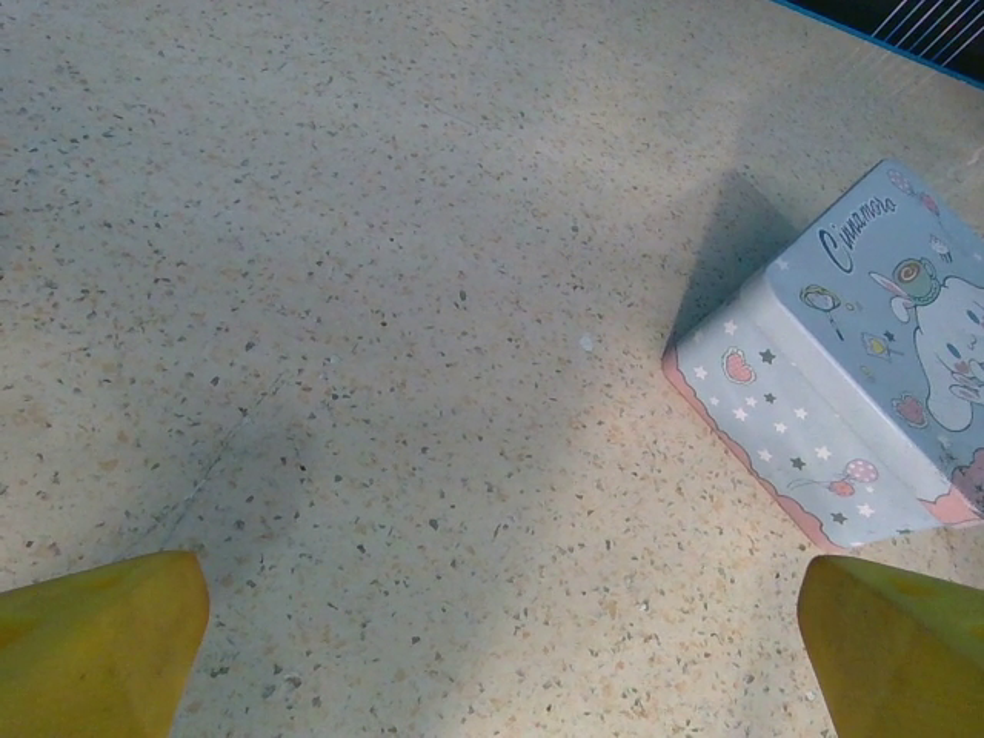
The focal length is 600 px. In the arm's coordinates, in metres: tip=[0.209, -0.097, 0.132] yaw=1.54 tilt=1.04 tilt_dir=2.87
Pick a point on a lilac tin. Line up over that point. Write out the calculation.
Lilac tin: at (861, 400)
Where the gripper would land: (357, 649)
Error right in the image ≈ 0.167 m
Error up in the image ≈ 0.087 m
Image right, in the arm's axes = (cos(yaw), sin(yaw)) = (cos(1.54), sin(1.54)) = (0.031, 1.000)
Image up, in the arm's axes = (-sin(yaw), cos(yaw)) = (-1.000, 0.031)
Move = error right × image right + error up × image up = 0.167 × (0.031, 1.000) + 0.087 × (-1.000, 0.031) = (-0.082, 0.170) m
Goal = tip + move = (0.209, -0.097) + (-0.082, 0.170) = (0.127, 0.073) m
Distance to move = √((-0.082)² + 0.170²) = 0.189 m
Lined up before the move (within 0.02 m)? 0.189 ≥ 0.02, so no
